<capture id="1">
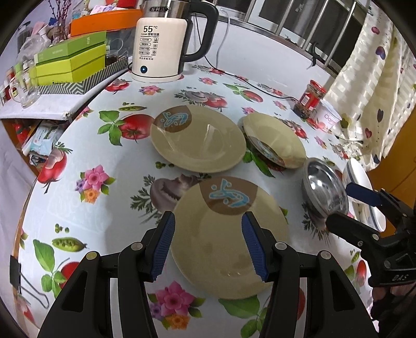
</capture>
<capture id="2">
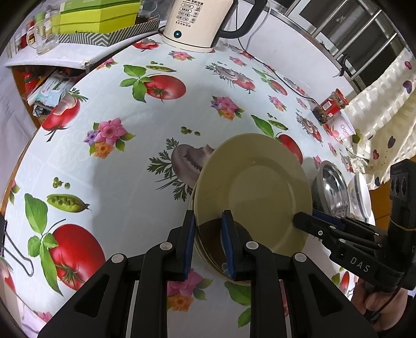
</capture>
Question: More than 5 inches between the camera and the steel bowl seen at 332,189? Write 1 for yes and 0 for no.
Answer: 1

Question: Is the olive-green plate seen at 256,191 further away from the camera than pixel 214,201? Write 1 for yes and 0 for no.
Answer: 1

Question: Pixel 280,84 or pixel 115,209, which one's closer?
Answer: pixel 115,209

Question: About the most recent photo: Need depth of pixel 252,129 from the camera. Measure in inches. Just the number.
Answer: 9.6

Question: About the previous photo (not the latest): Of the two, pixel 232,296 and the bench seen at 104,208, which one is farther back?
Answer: bench seen at 104,208

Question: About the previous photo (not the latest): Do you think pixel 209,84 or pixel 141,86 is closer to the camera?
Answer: pixel 141,86

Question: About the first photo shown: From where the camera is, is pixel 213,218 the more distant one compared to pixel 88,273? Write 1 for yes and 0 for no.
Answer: 1

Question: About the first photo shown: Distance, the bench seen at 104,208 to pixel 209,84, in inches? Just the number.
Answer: 15.7

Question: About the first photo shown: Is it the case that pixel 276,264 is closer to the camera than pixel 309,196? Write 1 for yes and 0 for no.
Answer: 1

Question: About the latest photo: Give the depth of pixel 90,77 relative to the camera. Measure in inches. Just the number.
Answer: 6.7

